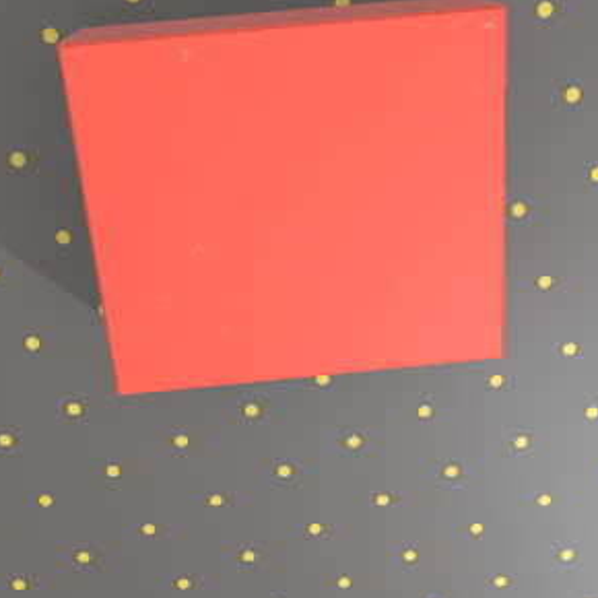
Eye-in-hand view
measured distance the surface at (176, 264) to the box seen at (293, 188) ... 3.3 cm.
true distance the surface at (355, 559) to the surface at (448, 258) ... 12.1 cm.
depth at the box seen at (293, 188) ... 22.4 cm.
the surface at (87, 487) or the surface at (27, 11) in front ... The surface at (27, 11).
